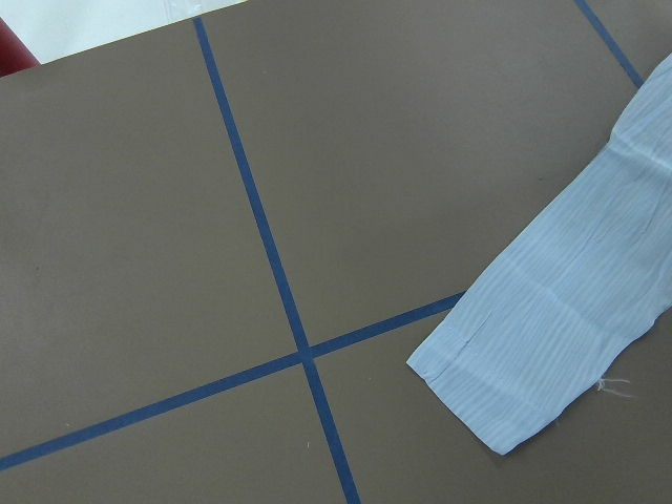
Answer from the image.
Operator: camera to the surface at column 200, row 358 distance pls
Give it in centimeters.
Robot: 41.5
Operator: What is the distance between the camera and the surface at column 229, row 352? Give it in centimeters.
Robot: 41.6
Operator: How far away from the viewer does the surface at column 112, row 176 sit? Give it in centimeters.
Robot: 48.1
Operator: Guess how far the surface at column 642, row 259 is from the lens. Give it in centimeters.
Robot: 42.5
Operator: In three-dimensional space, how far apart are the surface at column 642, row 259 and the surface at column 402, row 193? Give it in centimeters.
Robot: 21.6
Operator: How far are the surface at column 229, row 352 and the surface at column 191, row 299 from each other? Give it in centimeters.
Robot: 6.0
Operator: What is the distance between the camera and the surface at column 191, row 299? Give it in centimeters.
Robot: 43.4
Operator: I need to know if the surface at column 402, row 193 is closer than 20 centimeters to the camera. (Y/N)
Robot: N
